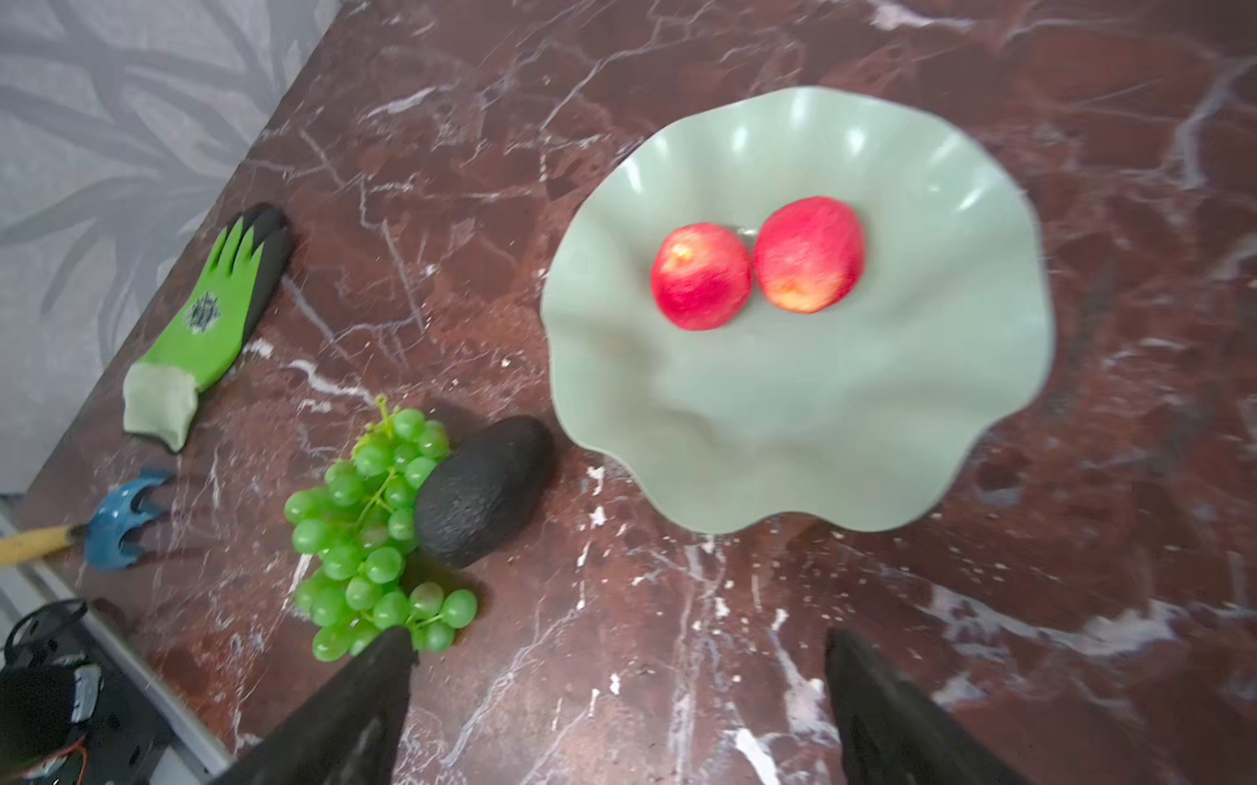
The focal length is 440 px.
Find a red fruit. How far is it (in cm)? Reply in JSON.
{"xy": [809, 246], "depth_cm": 22.6}
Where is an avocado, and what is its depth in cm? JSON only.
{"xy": [482, 492], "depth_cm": 23.6}
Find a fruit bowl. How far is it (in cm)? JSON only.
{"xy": [827, 413], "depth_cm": 23.7}
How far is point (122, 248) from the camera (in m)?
0.517
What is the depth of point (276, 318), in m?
0.421
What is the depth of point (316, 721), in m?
0.068
